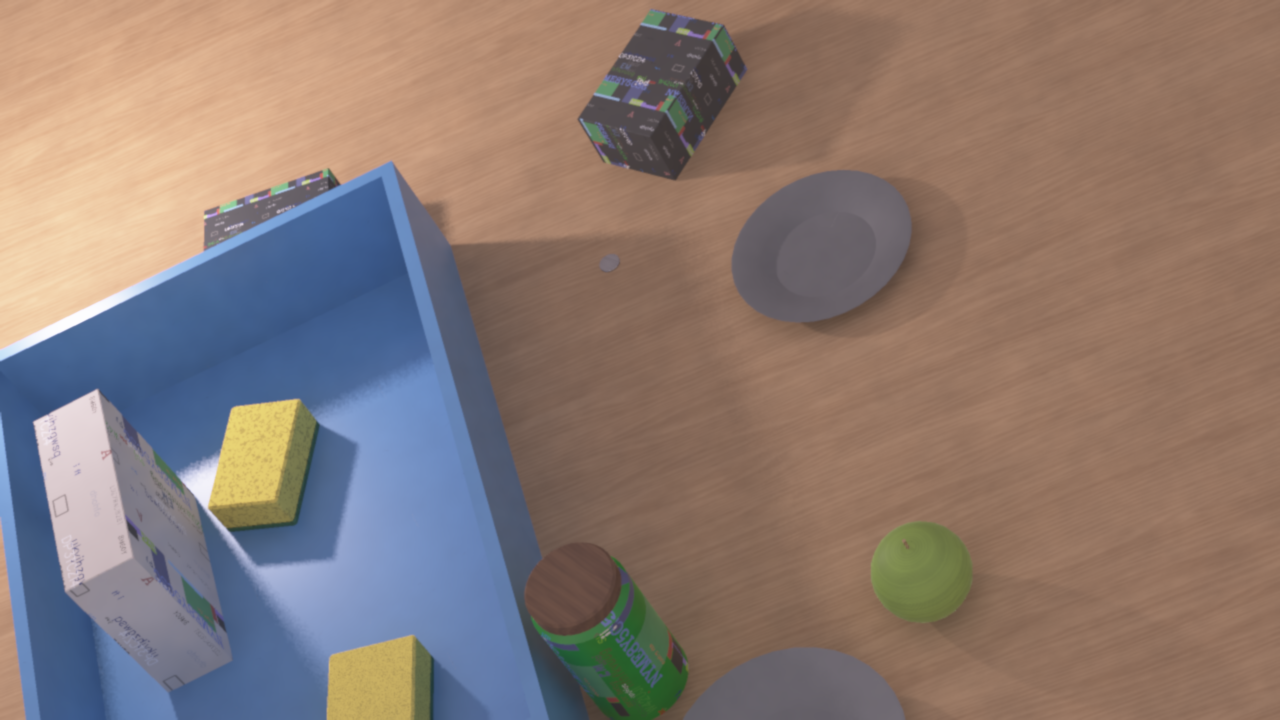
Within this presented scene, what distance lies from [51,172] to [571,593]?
95.7cm

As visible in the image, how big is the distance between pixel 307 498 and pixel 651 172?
40.6 cm

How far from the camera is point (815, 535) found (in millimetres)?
2147

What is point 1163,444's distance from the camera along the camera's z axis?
2077mm

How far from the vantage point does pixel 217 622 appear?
2.295 meters

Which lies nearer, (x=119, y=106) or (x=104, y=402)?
(x=104, y=402)

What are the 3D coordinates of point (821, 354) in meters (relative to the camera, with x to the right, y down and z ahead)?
(0.145, -0.004, 2.247)

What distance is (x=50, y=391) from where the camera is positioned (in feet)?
8.084

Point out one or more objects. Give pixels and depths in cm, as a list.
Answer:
- sponge (264,466): 234.4 cm
- plate (821,246): 230.7 cm

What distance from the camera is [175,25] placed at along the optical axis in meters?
2.794

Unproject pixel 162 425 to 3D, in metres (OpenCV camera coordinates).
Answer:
(-0.419, 0.058, 2.473)

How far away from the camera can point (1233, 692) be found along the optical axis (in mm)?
1939

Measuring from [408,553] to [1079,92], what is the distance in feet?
2.179

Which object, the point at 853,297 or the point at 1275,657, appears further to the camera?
the point at 853,297

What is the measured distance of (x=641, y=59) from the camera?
7.967 feet

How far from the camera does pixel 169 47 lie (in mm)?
2778

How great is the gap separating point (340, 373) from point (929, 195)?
531 millimetres
